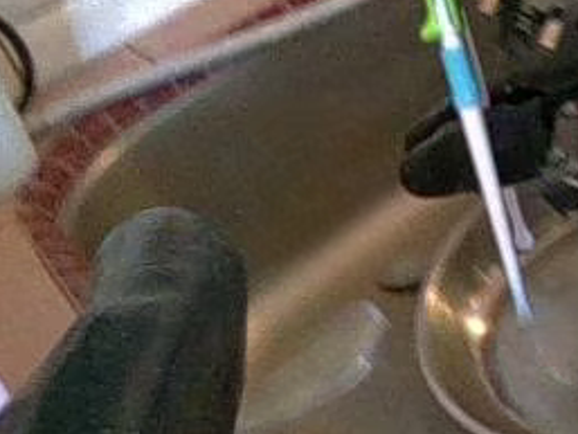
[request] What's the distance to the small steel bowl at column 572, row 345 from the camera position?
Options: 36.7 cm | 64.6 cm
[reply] 36.7 cm
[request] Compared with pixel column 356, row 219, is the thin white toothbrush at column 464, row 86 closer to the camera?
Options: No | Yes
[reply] Yes
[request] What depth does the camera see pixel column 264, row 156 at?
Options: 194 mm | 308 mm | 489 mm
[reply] 489 mm
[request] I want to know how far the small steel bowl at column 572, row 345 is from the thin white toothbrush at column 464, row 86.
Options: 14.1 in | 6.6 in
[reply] 6.6 in
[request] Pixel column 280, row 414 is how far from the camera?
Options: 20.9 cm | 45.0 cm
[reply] 45.0 cm
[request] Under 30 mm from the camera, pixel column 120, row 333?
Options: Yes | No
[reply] No
